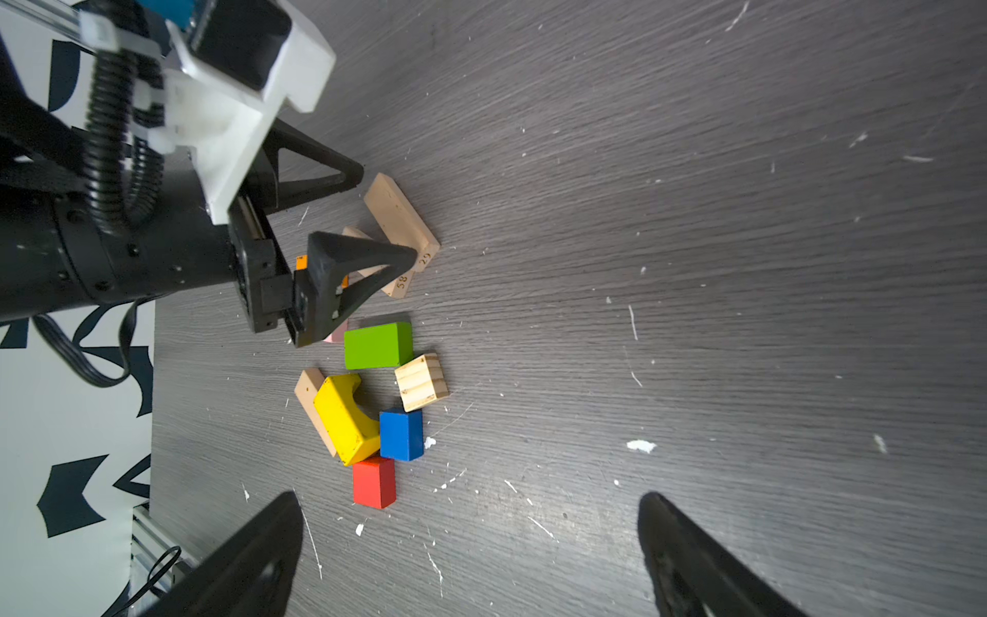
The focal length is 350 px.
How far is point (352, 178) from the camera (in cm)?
25.0
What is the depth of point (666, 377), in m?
0.164
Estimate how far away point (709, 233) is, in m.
0.157
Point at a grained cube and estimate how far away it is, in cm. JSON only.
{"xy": [422, 382], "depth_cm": 23.0}
